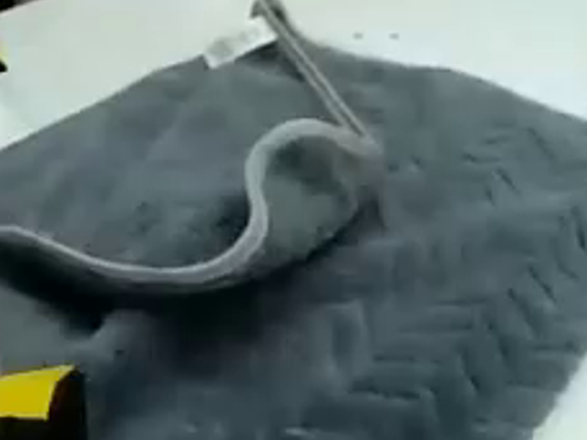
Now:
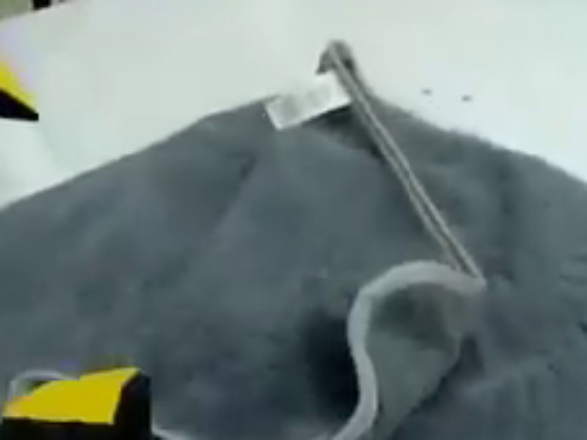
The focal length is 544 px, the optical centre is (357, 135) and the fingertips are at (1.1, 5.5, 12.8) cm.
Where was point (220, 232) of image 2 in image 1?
[157, 145]
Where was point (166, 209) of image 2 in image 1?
[115, 140]
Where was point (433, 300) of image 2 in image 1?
[323, 151]
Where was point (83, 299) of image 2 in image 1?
[44, 215]
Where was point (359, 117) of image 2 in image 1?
[285, 50]
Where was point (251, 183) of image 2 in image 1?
[186, 106]
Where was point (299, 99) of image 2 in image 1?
[232, 40]
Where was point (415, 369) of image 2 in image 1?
[309, 210]
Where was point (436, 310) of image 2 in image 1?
[325, 159]
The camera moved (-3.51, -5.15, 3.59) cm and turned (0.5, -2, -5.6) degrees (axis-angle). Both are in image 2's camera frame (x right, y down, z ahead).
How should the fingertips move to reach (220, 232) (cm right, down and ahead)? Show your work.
Same point in image 1: (157, 145)
Lens distortion: small
Without the rotation = (157, 145) rotated by (-0.5, 2, 5.6) degrees = (178, 131)
Disparity in y = 131 - 232 = -101 px
Pixels from centre = 131 - 135 = -4 px
Depth = (focal length × move down - pixels from centre × move ahead) / disparity = (544 × (-5.15) - (-4) × 3.59) / (-101) = (-2801.6 - (-14.36)) / (-101) = -2787.24 / (-101) = 27.6 cm
Right of the camera ≈ -7.2 cm
Down from the camera ≈ 5.1 cm
From the fingertips = (right, down, depth) - fingertips = (-7.2, 5.1, 27.6) - (1.1, 5.5, 12.8) = (-8.3, -0.4, 14.8) cm
Between the fingers? no
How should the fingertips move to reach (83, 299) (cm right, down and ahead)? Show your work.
Same point in image 1: (44, 215)
Lens distortion: too large to triangulate
Depth ≈ 23.2 cm
Right of the camera ≈ -13.3 cm
Down from the camera ≈ 8.0 cm
From the fingertips = (right, down, depth) - fingertips = (-13.3, 8.0, 23.2) - (1.1, 5.5, 12.8) = (-14.4, 2.5, 10.4) cm
Between the fingers? no
